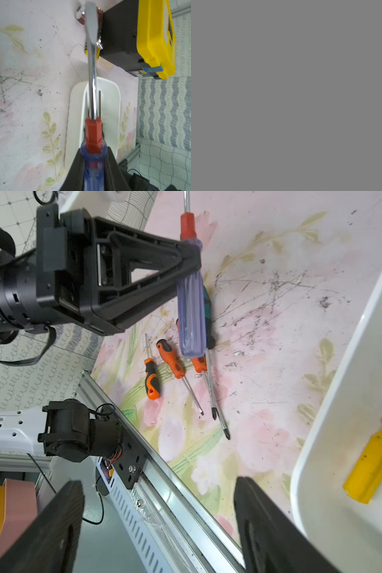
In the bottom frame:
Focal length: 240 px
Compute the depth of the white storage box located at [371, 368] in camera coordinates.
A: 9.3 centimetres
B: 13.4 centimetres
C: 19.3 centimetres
C
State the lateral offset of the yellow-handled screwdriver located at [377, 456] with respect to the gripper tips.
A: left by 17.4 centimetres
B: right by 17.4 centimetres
B
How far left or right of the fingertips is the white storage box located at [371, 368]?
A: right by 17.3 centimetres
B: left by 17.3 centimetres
A
